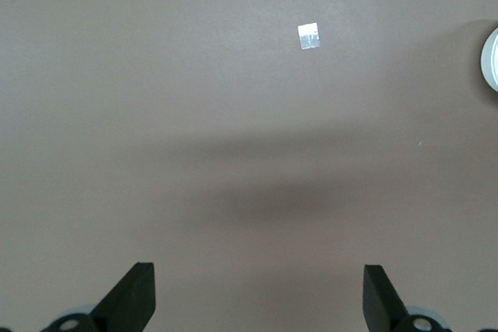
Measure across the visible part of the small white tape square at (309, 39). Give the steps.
Real span ≈ 3.2 cm
Endpoints: (306, 23), (311, 49)
Apparent span = √((311 − 306)² + (49 − 23)²) = 26 px
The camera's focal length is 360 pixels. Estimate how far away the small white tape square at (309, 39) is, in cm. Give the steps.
Depth = focal length × real span ÷ apparent span = 360 × 3.2 ÷ 26 = 44.3 cm
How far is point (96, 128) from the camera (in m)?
0.48
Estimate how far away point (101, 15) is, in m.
0.45
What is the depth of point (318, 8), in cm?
45.0
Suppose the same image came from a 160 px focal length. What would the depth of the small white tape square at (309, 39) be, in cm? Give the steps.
Depth = focal length × real span ÷ apparent span = 160 × 3.2 ÷ 26 = 19.7 cm
